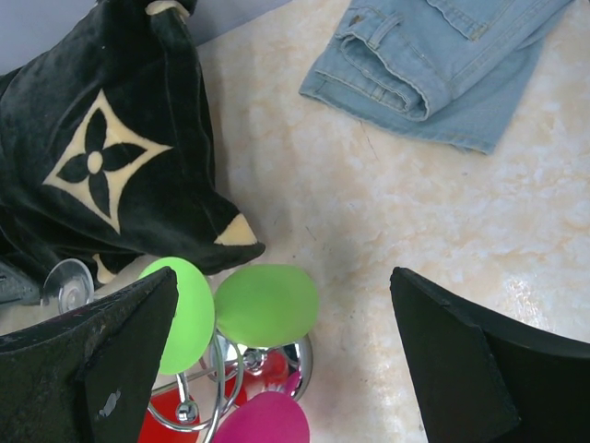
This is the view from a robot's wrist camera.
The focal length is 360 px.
### Estimate depth: the spot at pixel (345,153).
A: 0.49 metres
B: 1.91 metres
C: 0.25 metres
D: 0.96 metres
A: 0.49 metres

### Guess how far the spot at pixel (547,239) is from the lens.
A: 1.71 metres
B: 0.81 metres
C: 3.62 metres
D: 0.38 metres
D: 0.38 metres

### What distance separates the spot at pixel (119,41) from the spot at pixel (527,191)?
A: 0.30 metres
B: 0.18 metres
C: 0.50 metres
C: 0.50 metres

### Range to the spot at pixel (292,157)?
A: 0.80 metres
B: 0.52 metres
C: 0.33 metres
B: 0.52 metres

### Tell me the distance from the viewpoint to the spot at pixel (21,153).
A: 0.20 metres
B: 0.29 metres
C: 0.42 metres
C: 0.42 metres

### How far is the spot at pixel (345,153) to the spot at pixel (547,239)?
A: 0.12 metres
B: 1.08 metres
C: 0.25 metres
D: 0.52 metres
C: 0.25 metres

### How much farther off is the spot at pixel (527,191) than the spot at pixel (519,389)?
A: 0.21 metres
B: 0.33 metres
B: 0.33 metres

